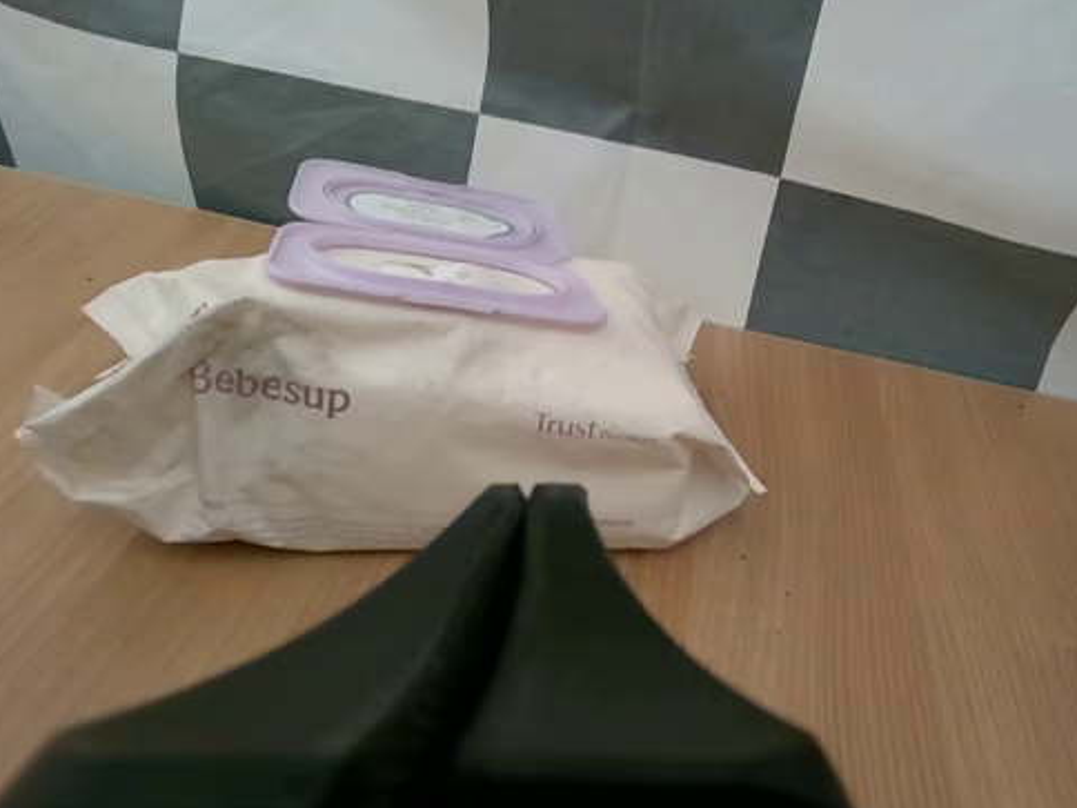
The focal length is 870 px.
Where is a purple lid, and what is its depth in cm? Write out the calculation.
Pixel: (346, 194)
Opposite edges: (293, 185), (561, 233)
Size in pixels = sqrt((561 - 293)**2 + (233 - 185)**2) = 272 px
Real size ~ 10.8 cm
Distance from the camera = focal length * real size / size in pixels = 870 * 10.8 / 272 = 34.5 cm
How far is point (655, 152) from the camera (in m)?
0.434
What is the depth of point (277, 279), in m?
0.259
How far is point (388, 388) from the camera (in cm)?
25.9
